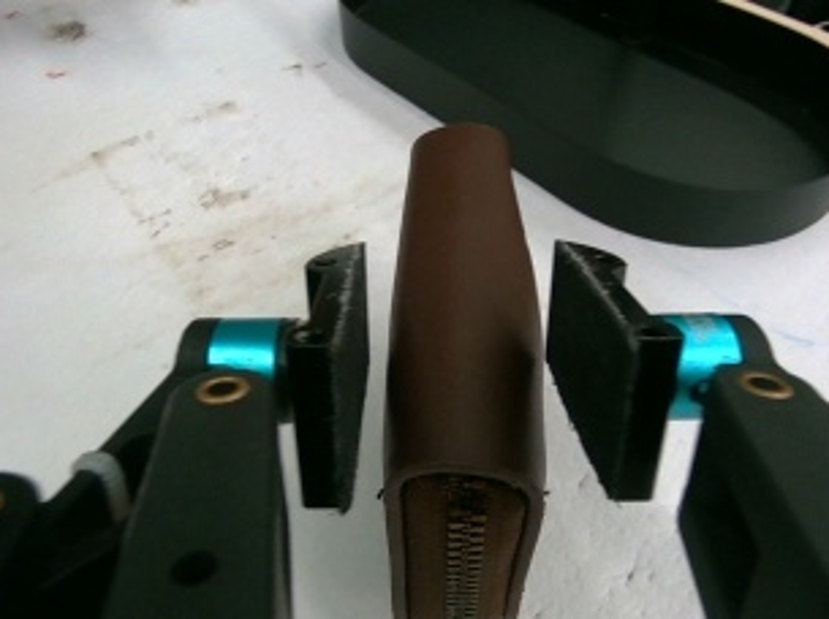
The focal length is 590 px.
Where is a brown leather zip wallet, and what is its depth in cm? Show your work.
Location: (463, 338)
Edges: (390, 378), (542, 378)
Size in the image = 542 - 390 = 152 px
Real size: about 2.8 cm
Distance from the camera = focal length * real size / size in the image = 590 * 2.8 / 152 = 10.9 cm
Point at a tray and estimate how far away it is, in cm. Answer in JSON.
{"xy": [656, 204], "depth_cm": 22.8}
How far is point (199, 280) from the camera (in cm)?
22.8
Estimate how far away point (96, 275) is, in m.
0.232
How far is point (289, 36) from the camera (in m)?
0.355
